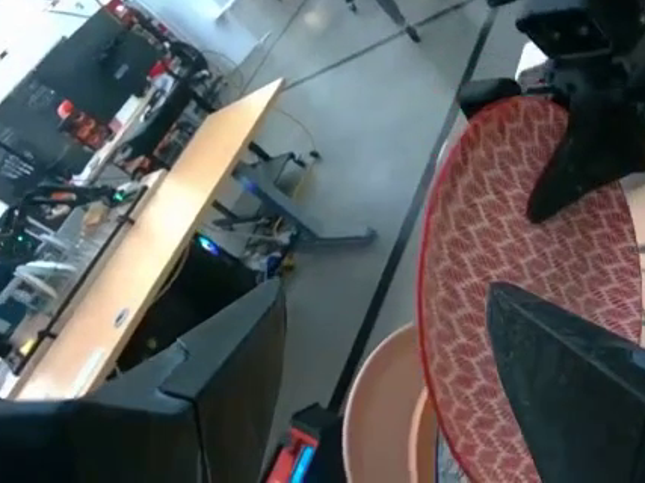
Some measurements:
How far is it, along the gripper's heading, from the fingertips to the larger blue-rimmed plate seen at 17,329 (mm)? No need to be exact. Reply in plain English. This image doesn't seem to have a larger blue-rimmed plate in it.
Find a pink plate. Give the pixel, then the depth in mm. 385,399, 405 millimeters
Find the red plate. Give the pixel, then the depth in mm. 499,258, 265 millimeters
